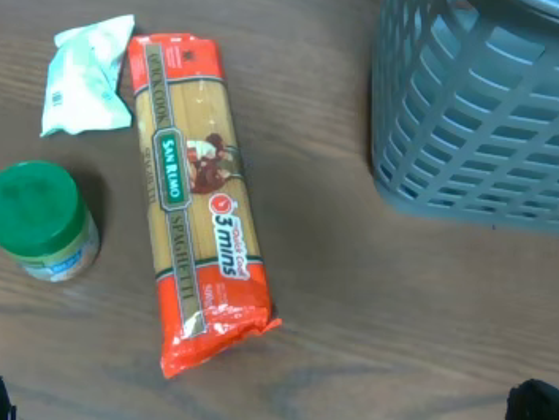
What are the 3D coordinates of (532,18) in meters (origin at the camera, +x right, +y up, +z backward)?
(0.108, 0.082, -0.225)

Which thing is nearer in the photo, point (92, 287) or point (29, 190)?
point (29, 190)

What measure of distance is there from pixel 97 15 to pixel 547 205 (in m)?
0.464

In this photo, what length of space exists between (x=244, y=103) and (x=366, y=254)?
0.187 meters

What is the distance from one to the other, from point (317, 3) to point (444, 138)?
298 millimetres

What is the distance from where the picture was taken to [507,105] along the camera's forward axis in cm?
29.5

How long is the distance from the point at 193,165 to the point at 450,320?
252mm

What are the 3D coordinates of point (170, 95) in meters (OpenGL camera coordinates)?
(-0.099, 0.102, -0.461)

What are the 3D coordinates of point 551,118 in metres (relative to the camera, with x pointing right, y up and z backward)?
(0.157, 0.053, -0.304)

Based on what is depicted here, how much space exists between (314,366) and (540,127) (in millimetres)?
234

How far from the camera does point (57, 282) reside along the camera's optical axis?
1.330ft

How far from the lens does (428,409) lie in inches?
15.89

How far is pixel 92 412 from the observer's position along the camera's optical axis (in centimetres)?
36.8

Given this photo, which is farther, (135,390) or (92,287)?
(92,287)

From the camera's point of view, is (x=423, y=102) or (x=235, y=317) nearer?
(x=423, y=102)

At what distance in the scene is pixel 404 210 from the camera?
1.536 ft

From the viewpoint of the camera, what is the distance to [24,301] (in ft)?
1.298

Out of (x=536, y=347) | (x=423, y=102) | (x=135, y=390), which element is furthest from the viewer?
(x=536, y=347)

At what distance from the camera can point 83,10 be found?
53.1 centimetres

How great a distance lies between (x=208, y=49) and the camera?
49.0cm

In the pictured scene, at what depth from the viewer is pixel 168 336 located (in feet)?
1.242

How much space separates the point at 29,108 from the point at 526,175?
0.427m

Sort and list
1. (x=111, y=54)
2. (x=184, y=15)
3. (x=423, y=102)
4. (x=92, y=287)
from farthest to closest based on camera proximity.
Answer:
(x=184, y=15) > (x=111, y=54) > (x=92, y=287) > (x=423, y=102)
